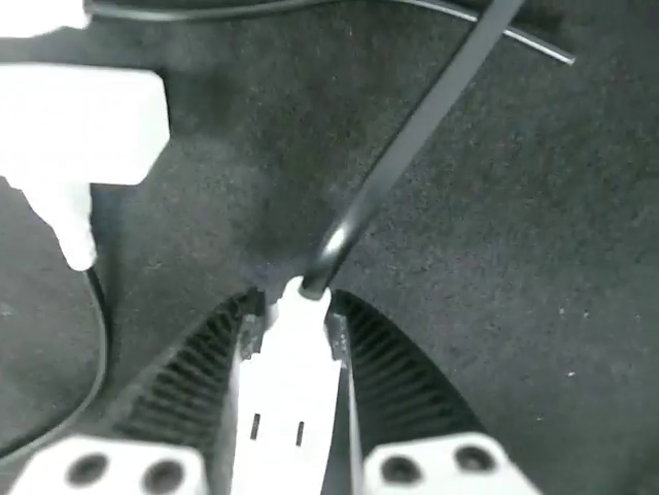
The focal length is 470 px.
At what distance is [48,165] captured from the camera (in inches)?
4.65

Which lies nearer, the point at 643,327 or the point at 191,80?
the point at 191,80

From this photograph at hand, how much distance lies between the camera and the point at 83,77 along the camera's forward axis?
120 mm

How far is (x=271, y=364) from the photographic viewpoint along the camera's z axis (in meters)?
0.125

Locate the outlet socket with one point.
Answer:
(283, 414)

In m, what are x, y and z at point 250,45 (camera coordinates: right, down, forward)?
(-0.020, -0.053, 0.129)

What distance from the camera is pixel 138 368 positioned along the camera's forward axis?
0.618ft

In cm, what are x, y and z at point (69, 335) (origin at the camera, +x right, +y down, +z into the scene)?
(-9.6, 3.6, 17.8)

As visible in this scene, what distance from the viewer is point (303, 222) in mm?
158

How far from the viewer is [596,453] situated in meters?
0.230

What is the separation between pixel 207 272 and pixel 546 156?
0.392 ft

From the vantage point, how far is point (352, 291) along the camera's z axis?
0.174 metres

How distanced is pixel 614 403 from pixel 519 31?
0.571 feet

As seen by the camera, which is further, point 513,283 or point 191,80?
point 513,283

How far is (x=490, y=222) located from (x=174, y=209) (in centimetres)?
10.6

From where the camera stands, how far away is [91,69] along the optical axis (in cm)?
12.6

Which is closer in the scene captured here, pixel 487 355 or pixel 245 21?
pixel 245 21
